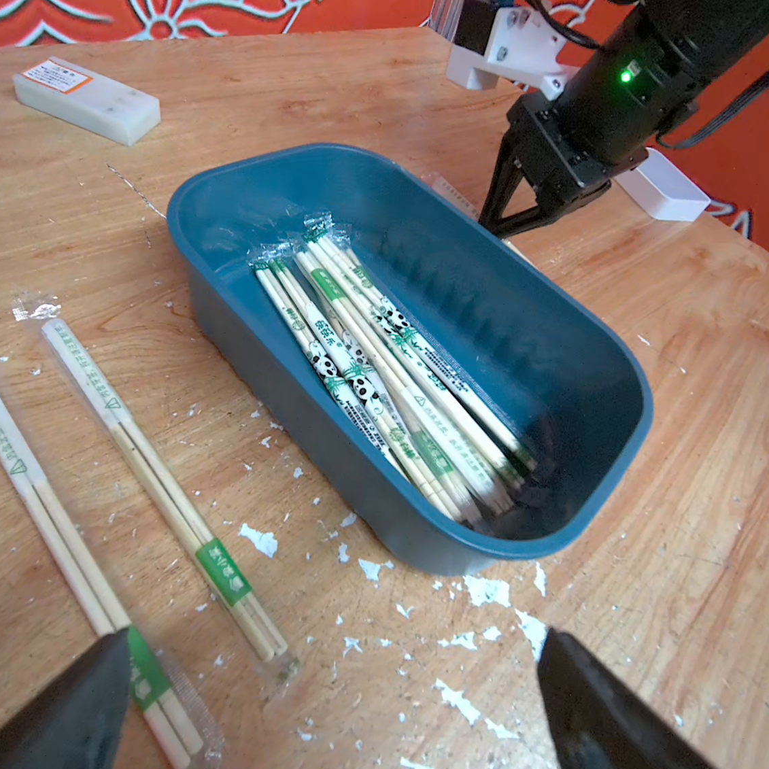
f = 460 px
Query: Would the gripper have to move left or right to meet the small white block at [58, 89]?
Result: left
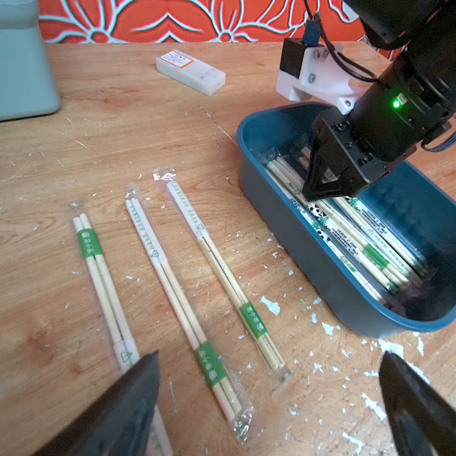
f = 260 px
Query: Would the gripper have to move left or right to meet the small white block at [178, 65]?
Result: left
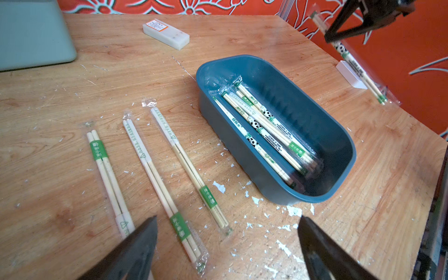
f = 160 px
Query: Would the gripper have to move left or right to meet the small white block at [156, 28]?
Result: left
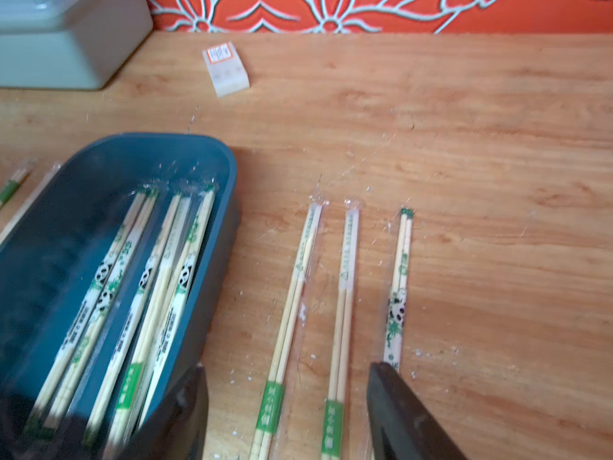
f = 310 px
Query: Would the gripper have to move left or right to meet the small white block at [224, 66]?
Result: left
